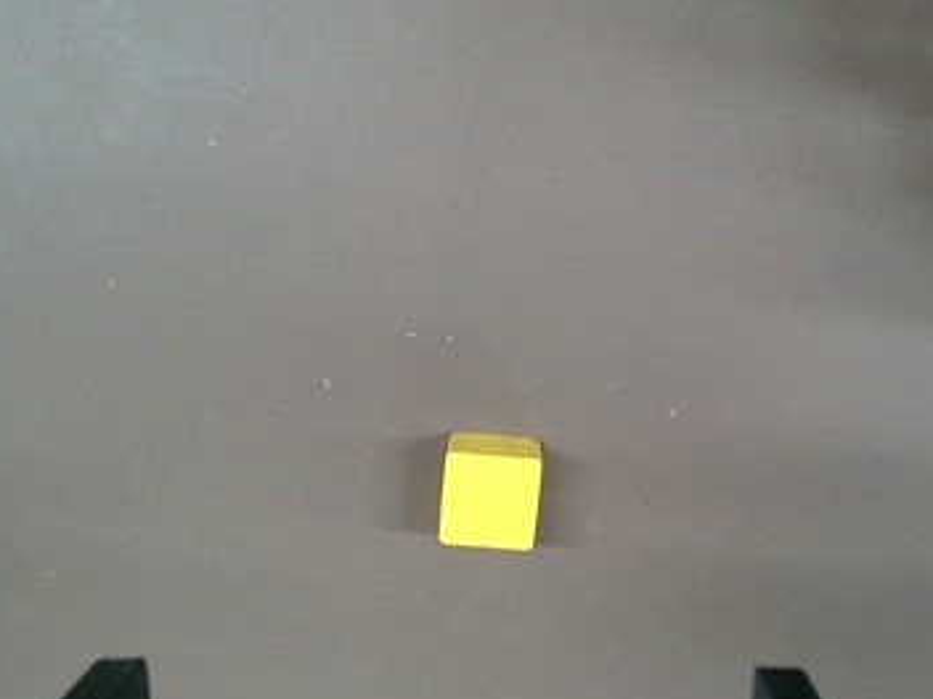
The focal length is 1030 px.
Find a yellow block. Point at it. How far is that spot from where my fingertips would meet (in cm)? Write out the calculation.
Where the fingertips would meet: at (461, 692), depth ≈ 16.4 cm
Yellow block: at (491, 491), depth ≈ 52.8 cm
Ahead = object depth - fingertip depth = 52.8 - 16.4 = 36.4 cm
Right of the fingertips ≈ -0.8 cm
Down from the fingertips ≈ 2.9 cm
Total distance = sqrt(ahead^2 + right^2 + down^2) = sqrt(36.4^2 + (-0.8)^2 + 2.9^2) = 36.5 cm
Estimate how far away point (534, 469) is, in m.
0.53
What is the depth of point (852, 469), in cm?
58.1
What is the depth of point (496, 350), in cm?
56.8
